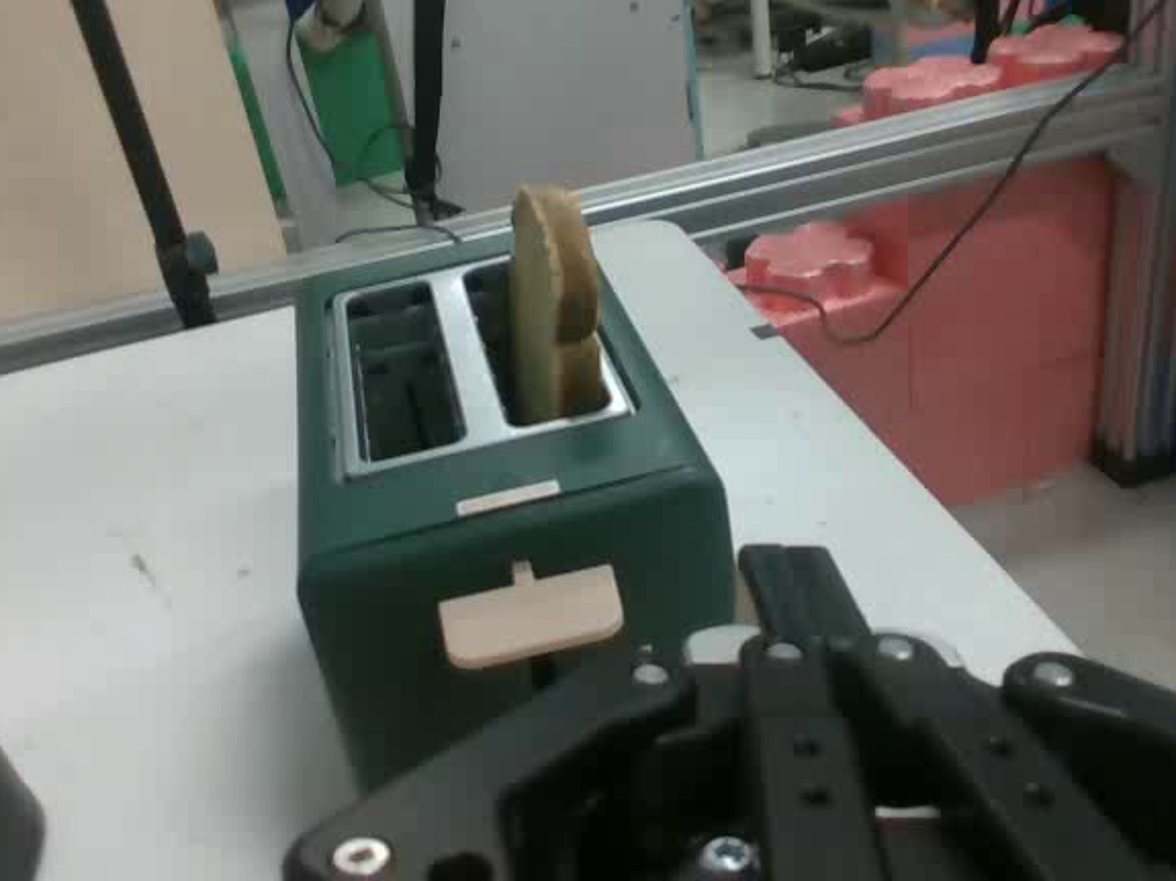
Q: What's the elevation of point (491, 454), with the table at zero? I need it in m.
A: 0.158
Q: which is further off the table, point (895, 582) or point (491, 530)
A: point (491, 530)
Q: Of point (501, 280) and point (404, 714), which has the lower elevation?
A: point (404, 714)
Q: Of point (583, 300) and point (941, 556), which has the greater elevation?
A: point (583, 300)
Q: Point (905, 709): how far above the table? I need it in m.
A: 0.264
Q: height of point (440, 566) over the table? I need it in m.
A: 0.149
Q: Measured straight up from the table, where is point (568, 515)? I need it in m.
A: 0.154
